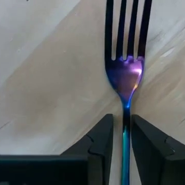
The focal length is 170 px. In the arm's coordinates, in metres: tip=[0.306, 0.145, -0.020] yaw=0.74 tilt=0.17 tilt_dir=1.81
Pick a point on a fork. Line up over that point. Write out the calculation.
Fork: pixel (125, 77)
Going straight down, the gripper lands at: (124, 122)
Offset right in the picture ≈ -0.001 m
Offset up in the picture ≈ 0.030 m
Picture right, in the arm's axes = (cos(yaw), sin(yaw)) = (cos(0.74), sin(0.74)) = (0.738, 0.674)
Picture up, in the arm's axes = (-sin(yaw), cos(yaw)) = (-0.674, 0.738)
Move = offset right × picture right + offset up × picture up = -0.001 × (0.738, 0.674) + 0.030 × (-0.674, 0.738) = (-0.021, 0.021) m
Target = tip + move = (0.306, 0.145) + (-0.021, 0.021) = (0.285, 0.166) m
Length of the move = √((-0.021)² + 0.021²) = 0.030 m
Lined up already (within 0.02 m)? 0.030 ≥ 0.02, so no
